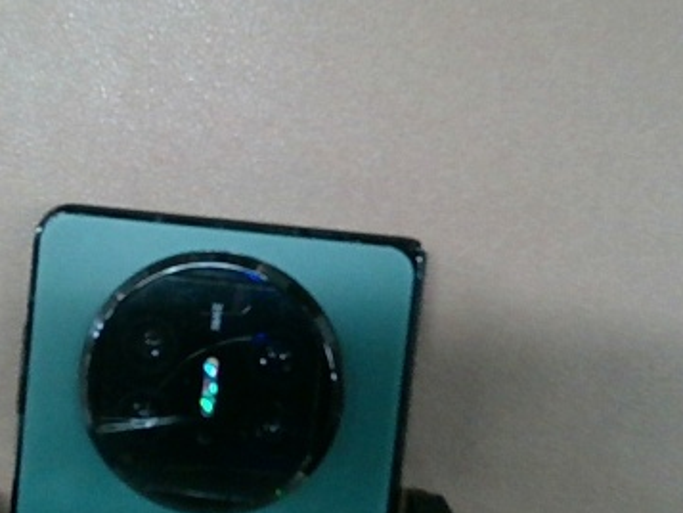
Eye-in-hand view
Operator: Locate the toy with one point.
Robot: not in this picture
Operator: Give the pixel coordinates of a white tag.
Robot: no white tag in this image
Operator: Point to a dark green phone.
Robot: (203, 452)
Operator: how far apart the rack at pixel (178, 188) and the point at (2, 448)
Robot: can't see any rack
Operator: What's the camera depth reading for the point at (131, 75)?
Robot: about 5.5 inches
